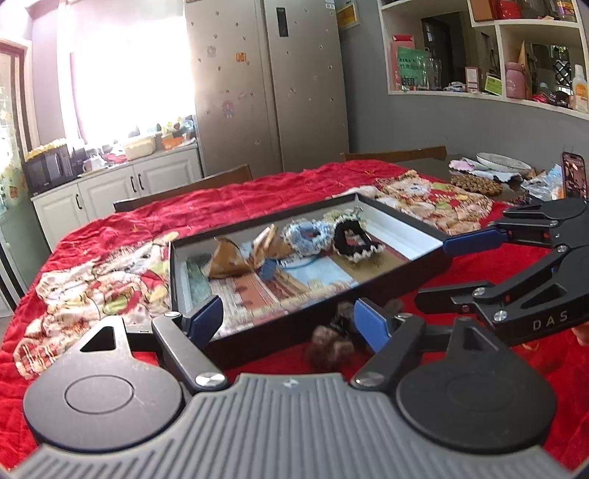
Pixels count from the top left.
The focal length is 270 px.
Which lies at the greater depth: the brown furry comb clip @ (x=330, y=342) or the brown bow clip @ (x=229, y=260)? Answer: The brown bow clip.
How far is the beaded mat @ (x=476, y=184) from me, looking through this camera, in meters? Answer: 0.59 m.
Relative to the camera, is the shallow black tray @ (x=173, y=280) nearer than the blue scrunchie @ (x=307, y=235)? Answer yes or no. Answer: Yes.
